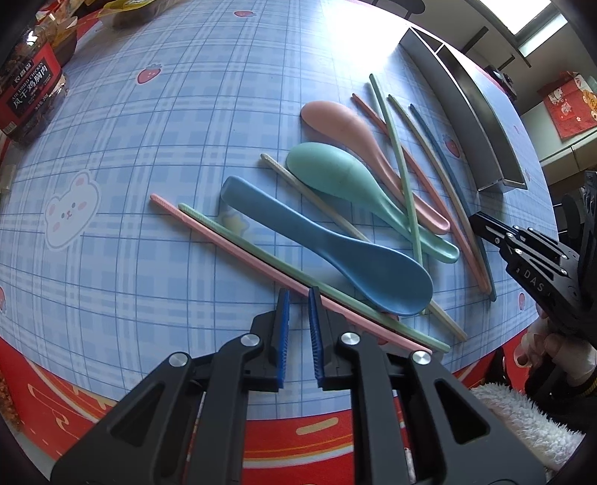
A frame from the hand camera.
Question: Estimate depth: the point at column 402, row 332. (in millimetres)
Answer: Estimated at 142 mm.

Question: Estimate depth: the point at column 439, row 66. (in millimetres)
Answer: Estimated at 189 mm.

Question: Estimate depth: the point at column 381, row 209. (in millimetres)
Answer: Estimated at 149 mm.

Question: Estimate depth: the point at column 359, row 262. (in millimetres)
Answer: Estimated at 132 mm.

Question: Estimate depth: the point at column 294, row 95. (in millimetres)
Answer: Estimated at 163 mm.

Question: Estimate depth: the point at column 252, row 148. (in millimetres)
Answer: Estimated at 146 mm.

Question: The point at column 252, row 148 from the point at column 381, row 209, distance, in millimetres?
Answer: The distance is about 97 mm.

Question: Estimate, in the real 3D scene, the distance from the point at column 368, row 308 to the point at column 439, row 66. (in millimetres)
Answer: They're about 305 mm apart.

